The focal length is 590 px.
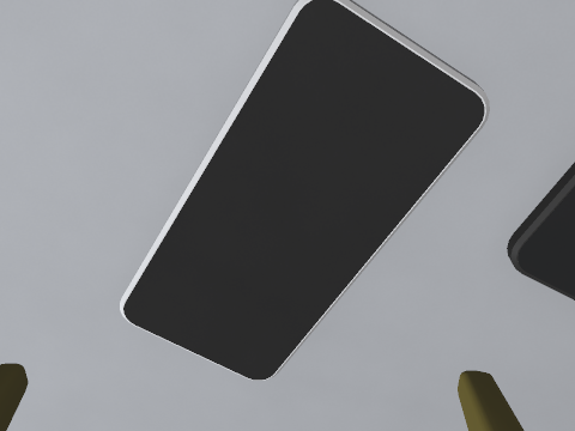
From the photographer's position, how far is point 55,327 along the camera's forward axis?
9.80 inches

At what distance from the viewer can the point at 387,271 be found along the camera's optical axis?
0.229 m

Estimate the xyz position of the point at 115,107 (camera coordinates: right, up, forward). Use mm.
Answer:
(-58, 37, 200)

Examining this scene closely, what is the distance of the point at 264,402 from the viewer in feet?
0.873

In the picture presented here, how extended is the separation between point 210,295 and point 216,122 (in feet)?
0.221

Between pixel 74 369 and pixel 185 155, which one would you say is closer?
pixel 185 155

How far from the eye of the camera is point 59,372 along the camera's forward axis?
0.859 feet

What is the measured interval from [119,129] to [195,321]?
0.264ft

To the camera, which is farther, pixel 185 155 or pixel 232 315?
pixel 232 315

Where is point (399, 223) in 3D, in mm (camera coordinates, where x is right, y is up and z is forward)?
(39, -3, 209)

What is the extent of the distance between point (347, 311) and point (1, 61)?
155mm

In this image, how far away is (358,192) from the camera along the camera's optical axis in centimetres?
20.3

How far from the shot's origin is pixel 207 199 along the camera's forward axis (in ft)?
0.679

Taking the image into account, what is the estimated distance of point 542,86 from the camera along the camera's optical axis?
0.192 meters

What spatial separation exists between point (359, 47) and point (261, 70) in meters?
0.031

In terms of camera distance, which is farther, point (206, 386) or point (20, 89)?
point (206, 386)

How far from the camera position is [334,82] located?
18.5 cm
